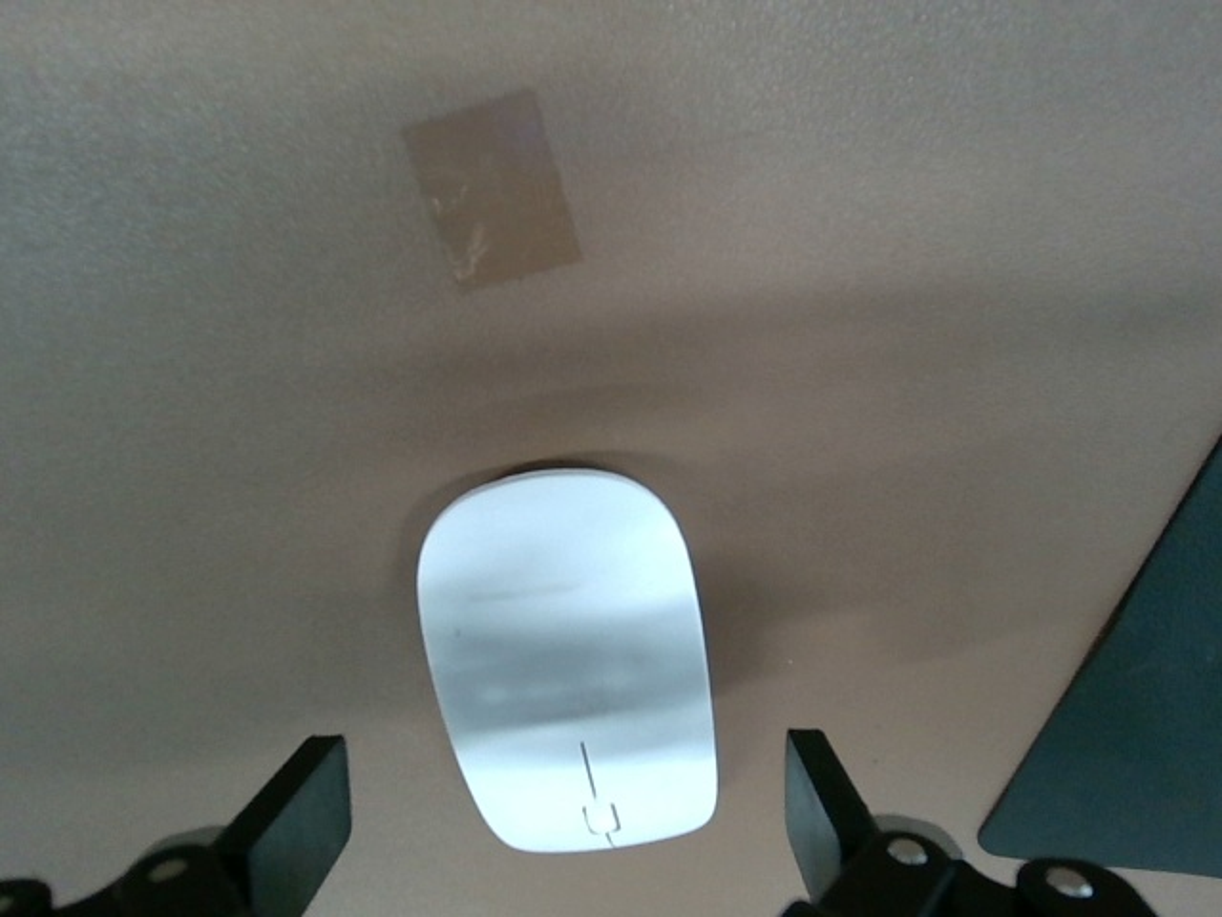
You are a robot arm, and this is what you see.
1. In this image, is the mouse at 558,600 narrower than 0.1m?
yes
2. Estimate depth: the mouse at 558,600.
About 0.154m from the camera.
